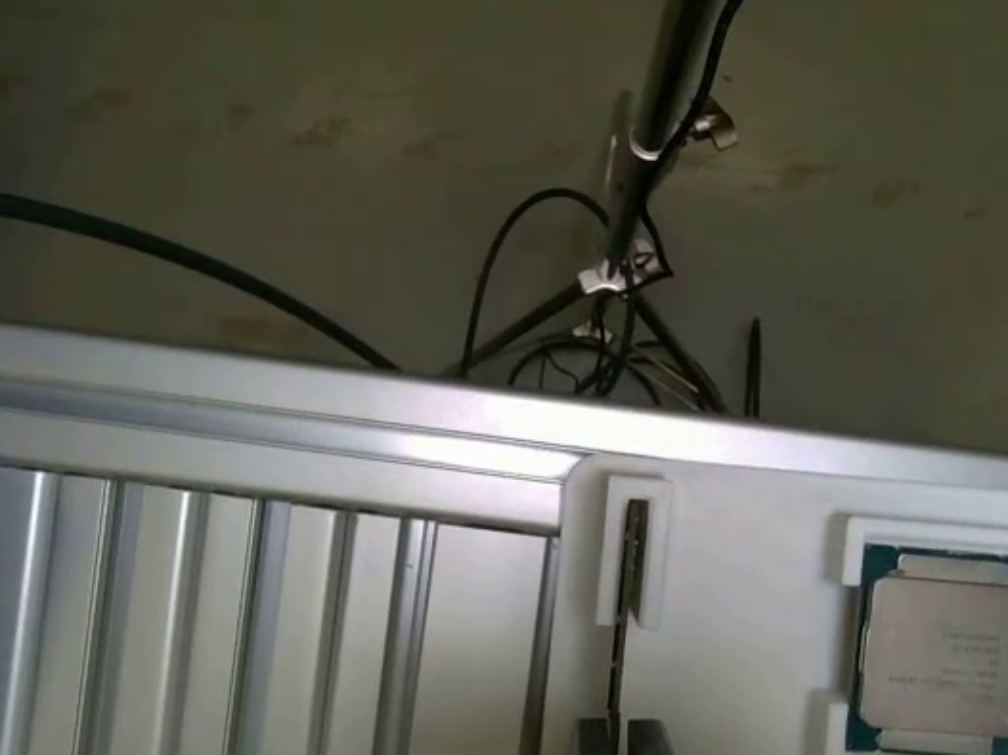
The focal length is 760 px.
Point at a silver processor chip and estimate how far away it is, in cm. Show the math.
Location: (945, 662)
Edges: (940, 740), (954, 582)
Apparent span = sqrt((954 - 940)^2 + (740 - 582)^2) = 159 px
True span ≈ 4.0 cm
Distance from the camera = focal length * true span / apparent span = 760 * 4.0 / 159 = 19.1 cm
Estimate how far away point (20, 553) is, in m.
0.20
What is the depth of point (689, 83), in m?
0.31
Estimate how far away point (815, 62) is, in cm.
108.7
